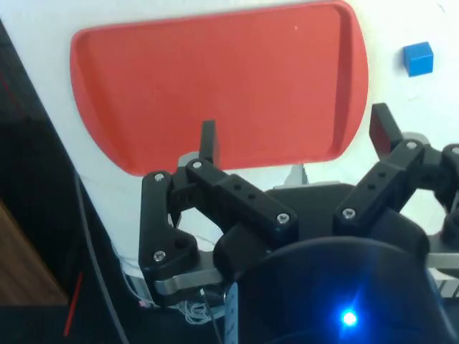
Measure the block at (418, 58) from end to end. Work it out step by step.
Actual size ≈ 3.9 cm
Endpoints: (415, 44), (422, 74)
Size in pixels = sqrt((422 - 415)^2 + (74 - 44)^2) = 31 px
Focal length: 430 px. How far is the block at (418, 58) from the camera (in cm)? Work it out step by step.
Distance from the camera = focal length * actual size / size in pixels = 430 * 3.9 / 31 = 54.1 cm
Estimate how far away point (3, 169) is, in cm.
129.1
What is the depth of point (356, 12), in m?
0.53
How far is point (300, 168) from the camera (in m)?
0.72
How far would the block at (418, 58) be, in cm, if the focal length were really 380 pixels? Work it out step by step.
Distance from the camera = focal length * actual size / size in pixels = 380 * 3.9 / 31 = 47.8 cm
